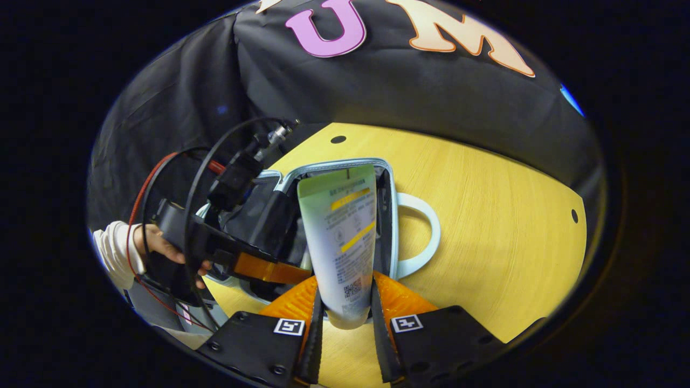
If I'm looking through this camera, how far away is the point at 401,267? It's 20.5 centimetres away.
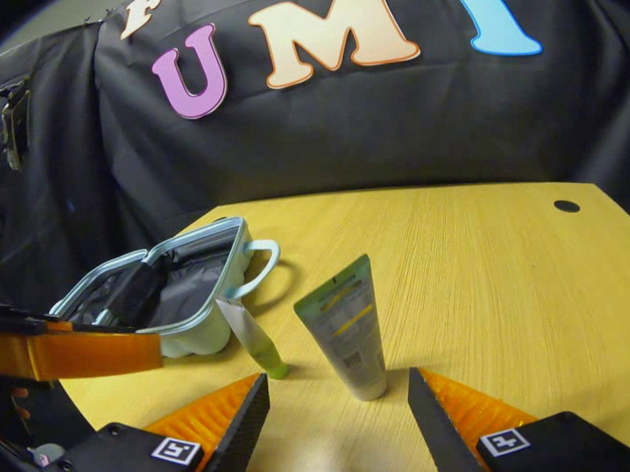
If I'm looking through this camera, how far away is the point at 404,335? It's 28.2 centimetres away.
